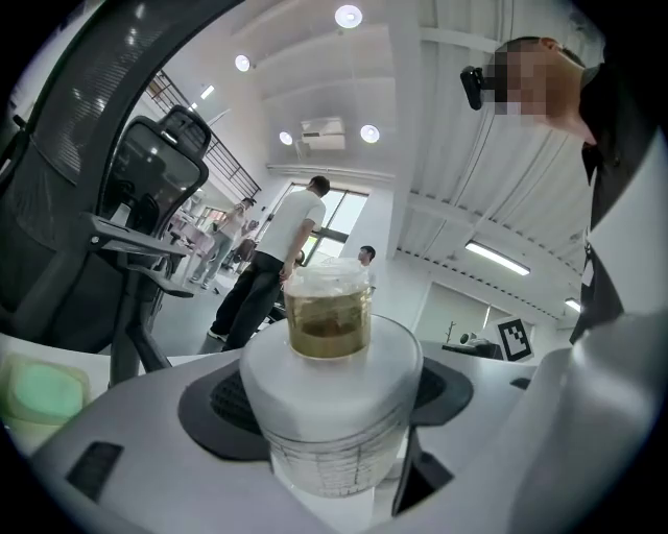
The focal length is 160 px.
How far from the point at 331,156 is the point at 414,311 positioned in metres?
5.220

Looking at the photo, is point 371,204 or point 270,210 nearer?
point 371,204

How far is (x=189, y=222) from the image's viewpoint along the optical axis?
1.543 m

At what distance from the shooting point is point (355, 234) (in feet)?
13.296

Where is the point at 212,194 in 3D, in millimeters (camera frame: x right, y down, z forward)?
(-4195, -2573, 4531)

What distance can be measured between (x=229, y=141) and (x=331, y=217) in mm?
4278

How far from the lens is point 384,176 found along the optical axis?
3.933 metres

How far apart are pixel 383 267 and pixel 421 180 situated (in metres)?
2.236

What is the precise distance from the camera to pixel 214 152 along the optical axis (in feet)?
11.739

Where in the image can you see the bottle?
[332, 387]

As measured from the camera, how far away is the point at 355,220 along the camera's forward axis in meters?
4.471

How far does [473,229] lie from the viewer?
64.37 inches

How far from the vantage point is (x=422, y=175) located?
1.619m

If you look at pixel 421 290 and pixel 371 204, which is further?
pixel 371 204

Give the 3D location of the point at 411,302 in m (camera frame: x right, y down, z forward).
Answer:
(1.800, 0.806, 3.259)

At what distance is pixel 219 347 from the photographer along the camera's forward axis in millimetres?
986

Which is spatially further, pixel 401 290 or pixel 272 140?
pixel 272 140

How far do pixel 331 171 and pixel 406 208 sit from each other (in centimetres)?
337.4
